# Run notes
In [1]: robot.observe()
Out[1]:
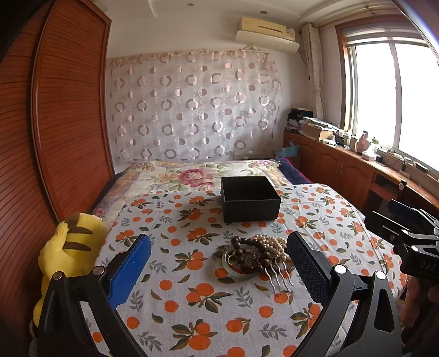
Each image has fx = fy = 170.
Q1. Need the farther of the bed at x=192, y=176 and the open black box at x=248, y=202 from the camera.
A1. the bed

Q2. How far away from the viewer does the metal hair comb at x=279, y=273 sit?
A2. 0.25 m

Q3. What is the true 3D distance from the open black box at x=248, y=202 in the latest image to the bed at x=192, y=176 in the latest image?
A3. 0.97 m

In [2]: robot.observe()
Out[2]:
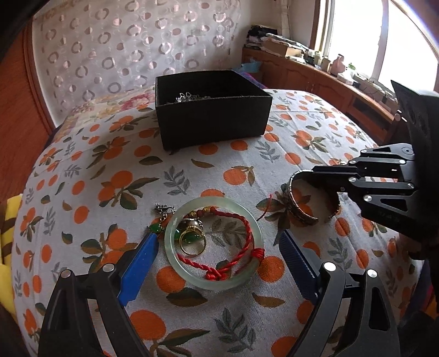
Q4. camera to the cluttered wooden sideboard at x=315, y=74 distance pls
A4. 0.99 m

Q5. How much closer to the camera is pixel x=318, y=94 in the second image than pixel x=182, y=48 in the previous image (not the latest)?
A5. 0.50 m

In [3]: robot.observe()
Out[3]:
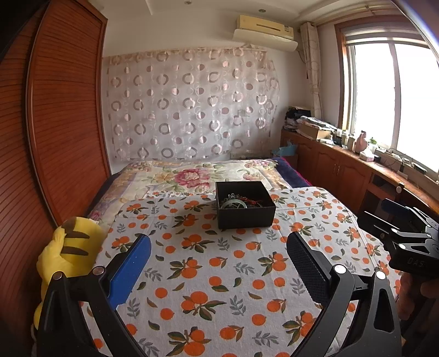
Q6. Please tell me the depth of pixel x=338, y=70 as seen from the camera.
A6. 1.29 m

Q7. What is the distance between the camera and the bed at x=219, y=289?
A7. 0.24 m

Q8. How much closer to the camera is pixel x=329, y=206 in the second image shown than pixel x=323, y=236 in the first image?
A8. 0.17 m

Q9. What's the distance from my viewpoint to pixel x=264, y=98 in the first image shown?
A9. 1.97 m

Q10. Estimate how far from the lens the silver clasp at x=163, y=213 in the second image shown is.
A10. 0.13 m

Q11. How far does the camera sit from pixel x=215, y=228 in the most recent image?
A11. 0.38 m

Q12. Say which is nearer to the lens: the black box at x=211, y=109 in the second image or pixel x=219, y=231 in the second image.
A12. pixel x=219, y=231 in the second image

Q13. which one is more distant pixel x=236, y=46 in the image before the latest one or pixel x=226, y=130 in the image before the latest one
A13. pixel x=236, y=46 in the image before the latest one

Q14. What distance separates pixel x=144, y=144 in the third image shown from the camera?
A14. 2.01 m

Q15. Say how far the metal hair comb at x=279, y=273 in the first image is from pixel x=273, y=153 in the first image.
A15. 2.09 m

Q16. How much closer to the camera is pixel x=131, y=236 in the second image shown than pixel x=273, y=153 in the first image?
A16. 2.03 m

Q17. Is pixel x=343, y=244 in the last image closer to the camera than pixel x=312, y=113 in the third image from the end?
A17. yes

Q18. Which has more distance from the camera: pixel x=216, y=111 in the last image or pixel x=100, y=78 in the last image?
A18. pixel x=216, y=111 in the last image

